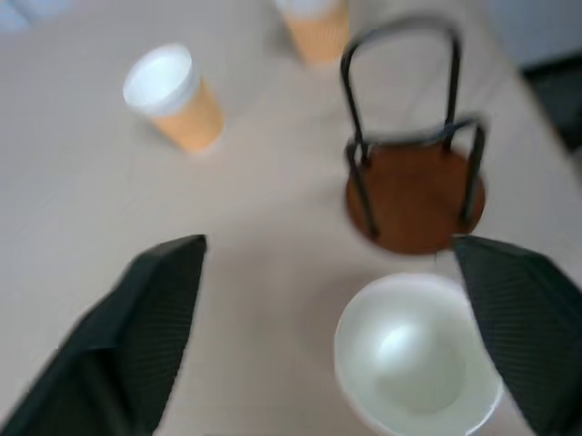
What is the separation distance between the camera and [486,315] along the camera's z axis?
8.7cm

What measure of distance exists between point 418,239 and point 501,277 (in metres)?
0.185

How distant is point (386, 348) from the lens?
0.219 meters

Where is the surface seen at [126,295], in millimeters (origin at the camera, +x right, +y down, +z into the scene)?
(-30, 14, 65)

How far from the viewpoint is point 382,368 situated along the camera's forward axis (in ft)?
0.712

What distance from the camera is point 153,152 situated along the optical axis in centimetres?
39.4

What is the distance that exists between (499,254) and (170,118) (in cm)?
31.0

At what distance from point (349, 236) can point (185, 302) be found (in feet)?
0.692

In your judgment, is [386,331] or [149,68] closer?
[386,331]

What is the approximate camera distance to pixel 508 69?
0.985 feet

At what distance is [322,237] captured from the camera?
11.30 inches

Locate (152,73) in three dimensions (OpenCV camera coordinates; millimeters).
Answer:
(-130, -138, 334)

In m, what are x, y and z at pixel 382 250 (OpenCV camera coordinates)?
(0.068, 0.023, 0.270)

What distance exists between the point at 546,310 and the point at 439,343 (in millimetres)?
161

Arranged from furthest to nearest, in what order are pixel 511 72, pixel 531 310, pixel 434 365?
1. pixel 511 72
2. pixel 434 365
3. pixel 531 310

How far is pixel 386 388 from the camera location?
0.690 feet

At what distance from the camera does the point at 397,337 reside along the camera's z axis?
219 millimetres

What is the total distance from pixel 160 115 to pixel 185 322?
28.3cm

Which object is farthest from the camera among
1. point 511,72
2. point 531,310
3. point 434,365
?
point 511,72

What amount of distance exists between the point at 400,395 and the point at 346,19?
0.328 m

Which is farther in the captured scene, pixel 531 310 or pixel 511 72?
pixel 511 72

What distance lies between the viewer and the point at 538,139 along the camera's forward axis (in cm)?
26.8

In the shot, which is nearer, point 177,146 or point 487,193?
point 487,193
